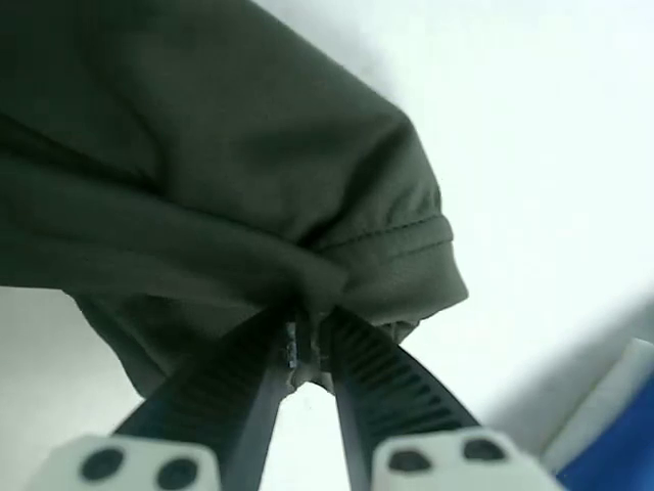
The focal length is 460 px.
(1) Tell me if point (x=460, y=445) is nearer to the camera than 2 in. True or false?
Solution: false
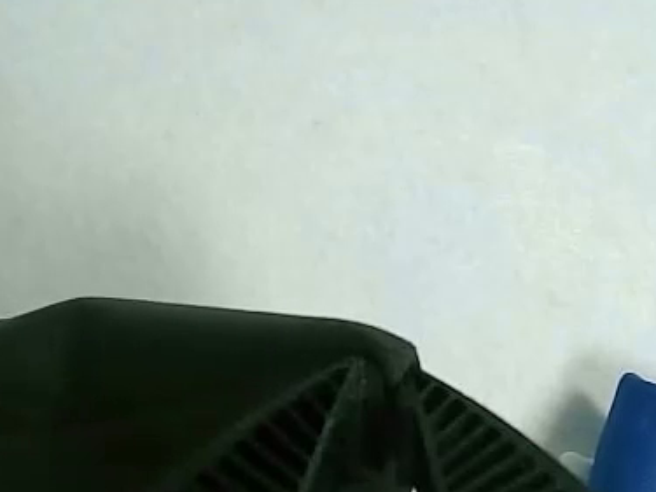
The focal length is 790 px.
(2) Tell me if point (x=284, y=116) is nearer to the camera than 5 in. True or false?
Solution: false
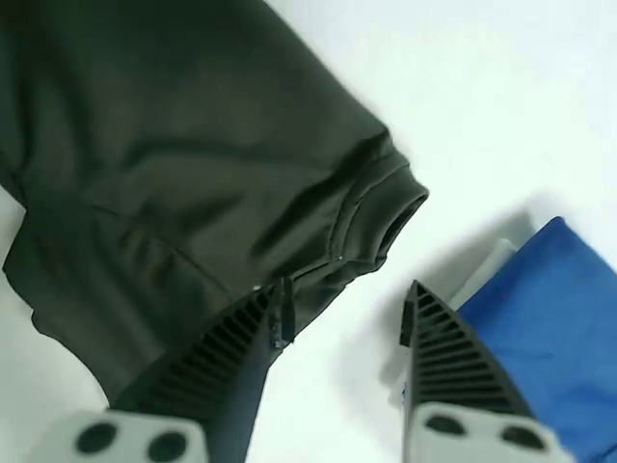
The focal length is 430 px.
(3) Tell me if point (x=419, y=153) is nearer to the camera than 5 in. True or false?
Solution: false
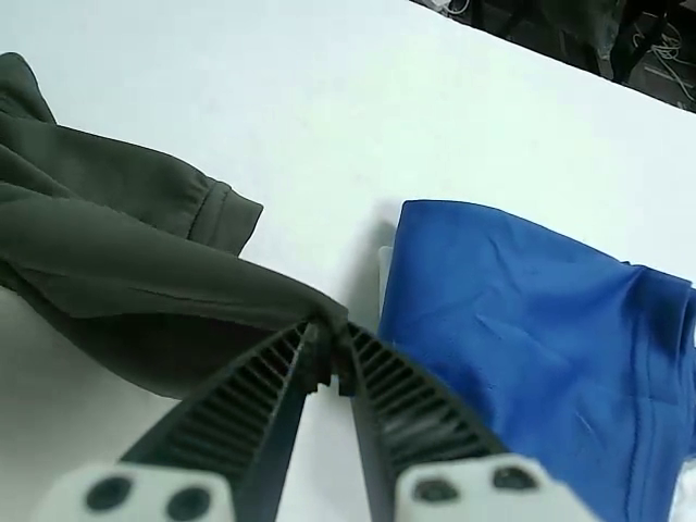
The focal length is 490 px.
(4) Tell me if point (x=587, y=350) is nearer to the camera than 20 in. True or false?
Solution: true
